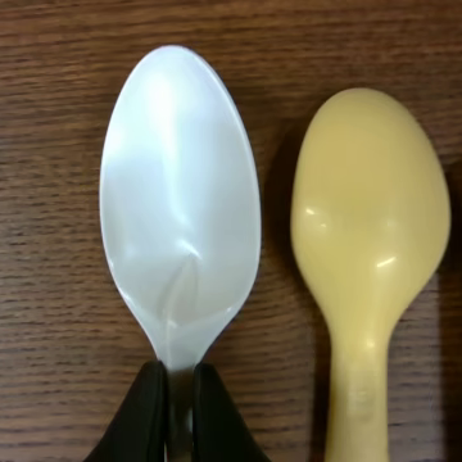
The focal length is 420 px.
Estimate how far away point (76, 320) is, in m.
0.101
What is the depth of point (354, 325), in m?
0.090
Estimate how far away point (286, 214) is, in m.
0.099
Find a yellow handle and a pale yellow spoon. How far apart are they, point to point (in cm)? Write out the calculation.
Yellow handle: at (357, 421), depth ~ 9.0 cm
Pale yellow spoon: at (371, 204), depth ~ 8.6 cm
Gap in the image plane ~ 4.7 cm
Depth gap = 9.0 - 8.6 = 0.4 cm
Straight-line distance = sqrt(gap in the image plane**2 + depth gap**2) = sqrt(4.7**2 + 0.4**2) = 4.7 cm
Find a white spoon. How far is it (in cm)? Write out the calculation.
Location: (177, 175)
Edges: (105, 252), (259, 252)
Size in pixels = 259 - 105 = 154 px
Actual size ~ 3.5 cm
Distance = focal length * actual size / size in pixels = 420 * 3.5 / 154 = 9.5 cm
